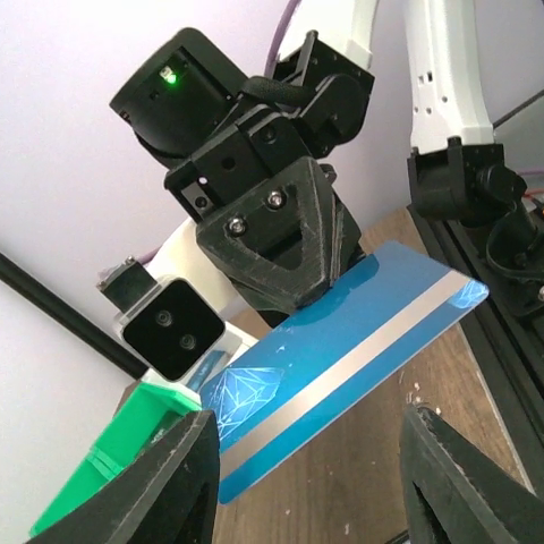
- Does the TCP fall short of the thin credit card at column 329, row 356 after 1.5 centimeters along its heading?
- Yes.
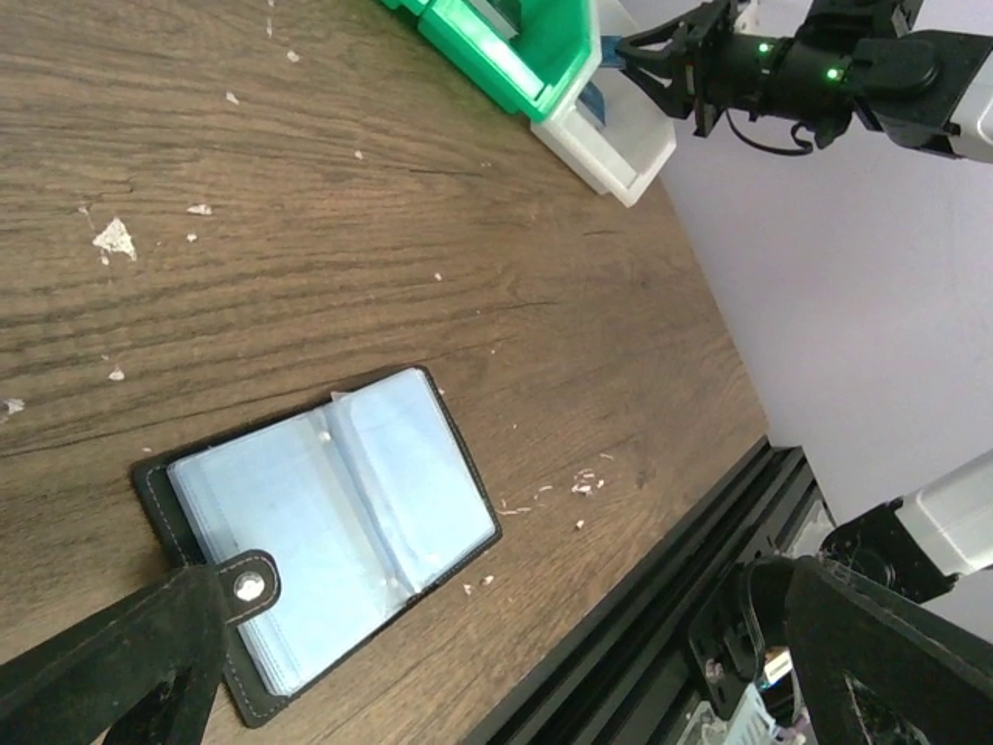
- Does the TCP fall short of the card holder at column 415, row 539 after 8.3 centimeters along its heading?
- Yes.
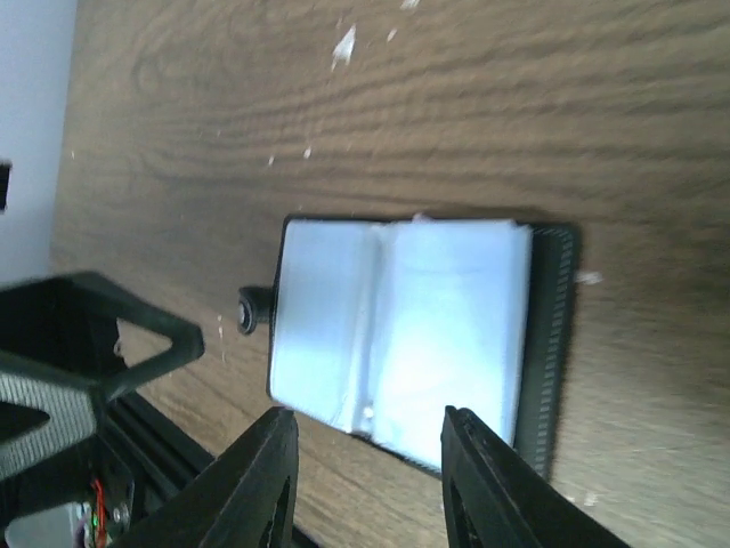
- Does the TCP fall short of the card holder at column 556, row 240 after 3 centimeters along its heading?
- Yes.
